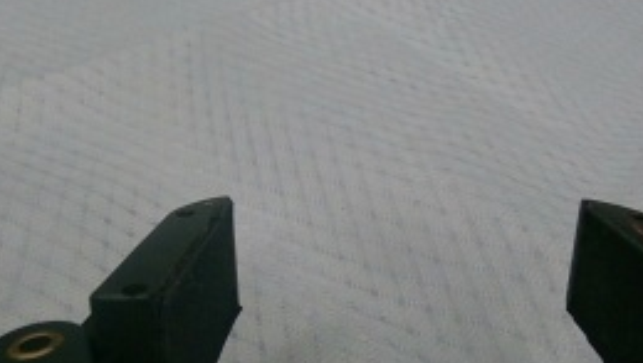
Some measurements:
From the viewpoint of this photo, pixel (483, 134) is 6.9 inches away.
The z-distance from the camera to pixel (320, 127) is 6.8 inches.
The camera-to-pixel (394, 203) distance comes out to 6.0 inches.
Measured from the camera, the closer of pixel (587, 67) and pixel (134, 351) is pixel (134, 351).
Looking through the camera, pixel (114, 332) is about 2.7 inches away.
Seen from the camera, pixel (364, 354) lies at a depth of 4.8 inches.
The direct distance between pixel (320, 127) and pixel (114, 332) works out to 4.5 inches.
